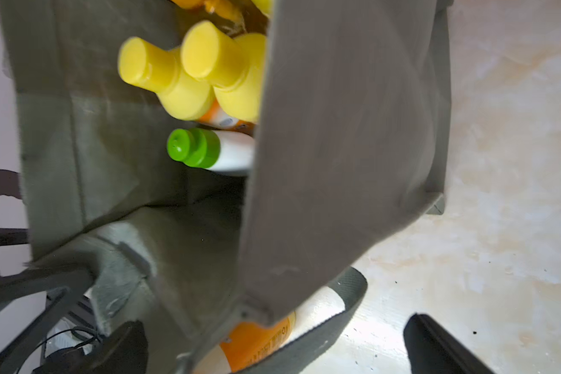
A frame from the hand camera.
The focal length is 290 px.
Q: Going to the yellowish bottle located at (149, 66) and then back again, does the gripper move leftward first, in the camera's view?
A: yes
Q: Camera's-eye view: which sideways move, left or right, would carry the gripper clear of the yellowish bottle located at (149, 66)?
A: right
